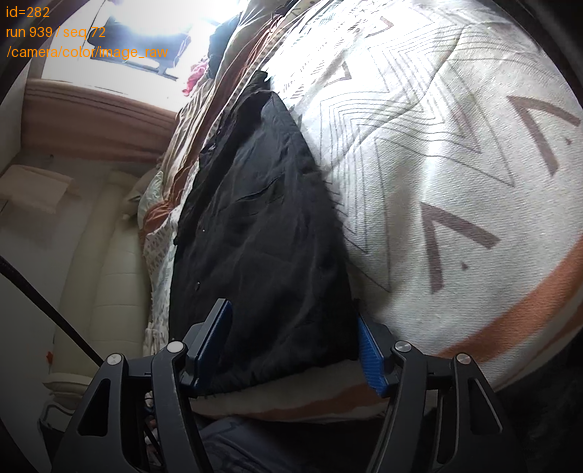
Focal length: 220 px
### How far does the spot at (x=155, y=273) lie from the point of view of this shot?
Somewhere near 1.022 m.

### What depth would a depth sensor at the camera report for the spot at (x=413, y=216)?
0.108 m from the camera.

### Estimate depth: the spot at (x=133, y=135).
Roughly 1.316 m.

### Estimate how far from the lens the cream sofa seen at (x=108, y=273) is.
Estimated at 1.091 m.

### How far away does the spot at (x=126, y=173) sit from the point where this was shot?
It's 1.581 m away.

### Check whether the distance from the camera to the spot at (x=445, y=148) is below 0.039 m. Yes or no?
no

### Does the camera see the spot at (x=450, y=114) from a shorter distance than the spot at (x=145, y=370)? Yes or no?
no

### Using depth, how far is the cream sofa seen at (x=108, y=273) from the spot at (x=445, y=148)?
I'd say 1.575 m.

